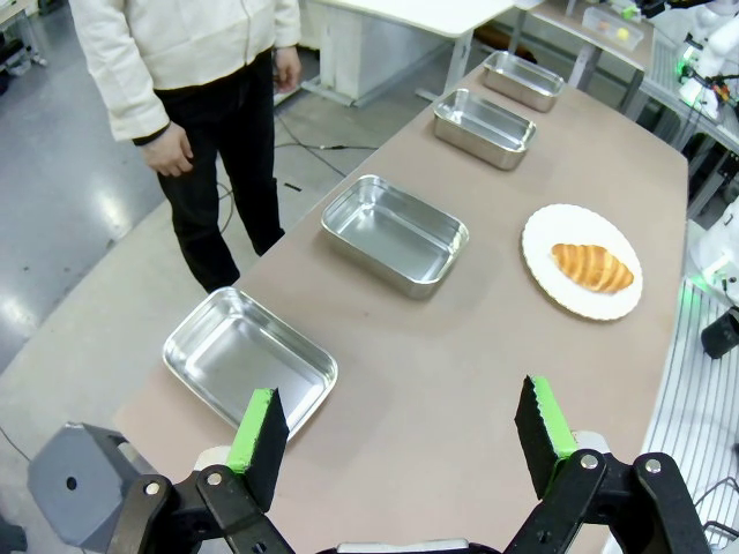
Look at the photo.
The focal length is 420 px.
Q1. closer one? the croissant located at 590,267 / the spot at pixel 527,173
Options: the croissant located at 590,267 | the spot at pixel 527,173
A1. the croissant located at 590,267

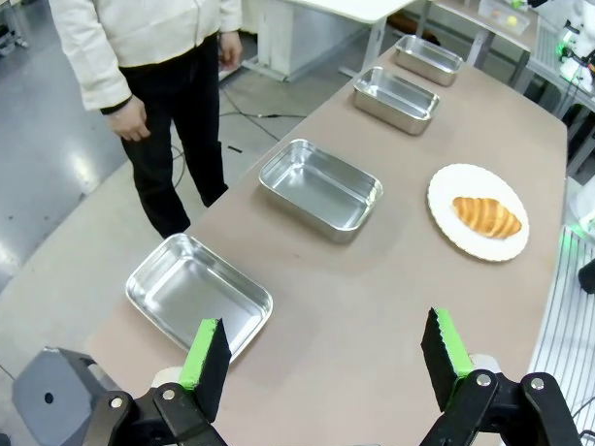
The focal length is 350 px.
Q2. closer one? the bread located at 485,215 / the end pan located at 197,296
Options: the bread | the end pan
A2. the end pan

